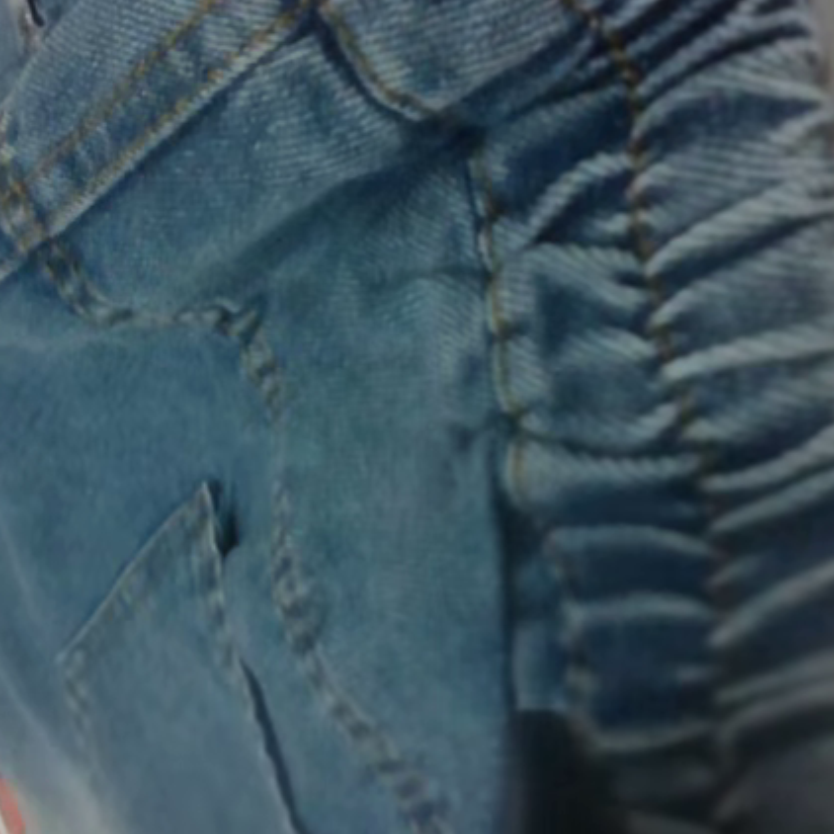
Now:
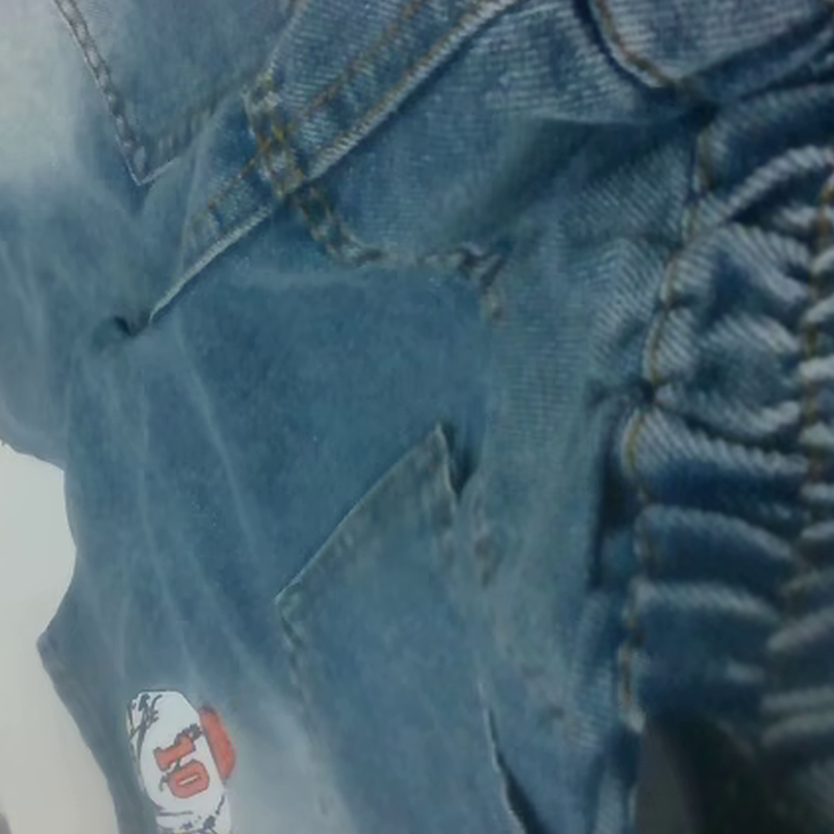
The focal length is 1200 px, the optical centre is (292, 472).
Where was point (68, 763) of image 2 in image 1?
out of view
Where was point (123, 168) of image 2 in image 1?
out of view
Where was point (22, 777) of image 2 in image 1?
out of view
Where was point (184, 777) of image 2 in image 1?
out of view
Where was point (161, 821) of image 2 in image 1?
out of view
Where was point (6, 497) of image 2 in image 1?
out of view
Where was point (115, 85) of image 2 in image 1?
out of view
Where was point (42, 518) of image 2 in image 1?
out of view
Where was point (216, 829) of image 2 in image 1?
out of view
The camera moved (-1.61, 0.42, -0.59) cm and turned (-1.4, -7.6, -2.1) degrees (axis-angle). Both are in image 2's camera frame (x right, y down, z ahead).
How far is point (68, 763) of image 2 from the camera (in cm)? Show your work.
Match in image 1: out of view, so can't triangulate
Depth by eye ≈ 68.4 cm
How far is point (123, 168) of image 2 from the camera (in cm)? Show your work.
Match in image 1: out of view, so can't triangulate
Depth by eye ≈ 33.0 cm
